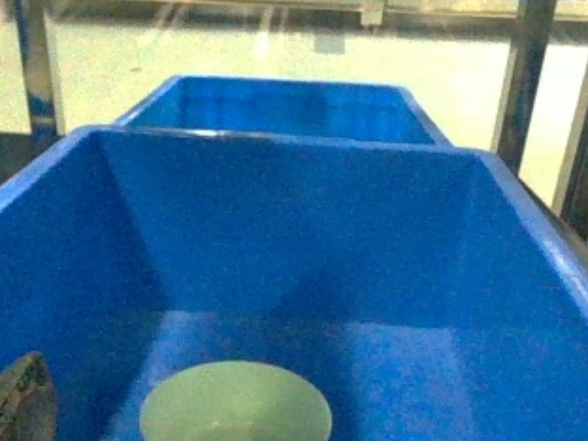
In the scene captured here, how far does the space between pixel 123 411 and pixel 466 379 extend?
261mm

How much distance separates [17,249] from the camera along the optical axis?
0.47 meters

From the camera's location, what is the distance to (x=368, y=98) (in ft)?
3.37

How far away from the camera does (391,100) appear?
1.02 m

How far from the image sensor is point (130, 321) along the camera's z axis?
0.66 meters

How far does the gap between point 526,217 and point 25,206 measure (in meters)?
0.32

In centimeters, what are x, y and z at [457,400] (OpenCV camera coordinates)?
(12.4, 13.8, 58.3)

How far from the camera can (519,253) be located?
1.625 ft

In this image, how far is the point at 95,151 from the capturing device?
62.4 cm

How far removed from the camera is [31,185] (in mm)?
493

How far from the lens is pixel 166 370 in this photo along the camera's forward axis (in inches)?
23.69

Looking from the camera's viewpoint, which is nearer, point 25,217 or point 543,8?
point 25,217

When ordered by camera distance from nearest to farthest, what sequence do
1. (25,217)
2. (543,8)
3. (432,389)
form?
(25,217), (432,389), (543,8)

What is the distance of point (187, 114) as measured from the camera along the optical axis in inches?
39.87

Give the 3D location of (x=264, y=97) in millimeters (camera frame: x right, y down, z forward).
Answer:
(-40, -165, 1021)

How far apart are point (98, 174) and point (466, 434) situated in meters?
0.35

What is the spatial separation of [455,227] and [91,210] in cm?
30.0

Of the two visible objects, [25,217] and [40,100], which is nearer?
[25,217]

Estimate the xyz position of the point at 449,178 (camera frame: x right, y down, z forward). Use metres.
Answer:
(0.128, -0.035, 0.630)

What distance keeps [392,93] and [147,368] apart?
56.2 cm

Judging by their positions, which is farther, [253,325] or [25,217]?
[253,325]

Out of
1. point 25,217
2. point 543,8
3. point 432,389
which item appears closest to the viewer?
point 25,217

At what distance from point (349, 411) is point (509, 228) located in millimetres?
178
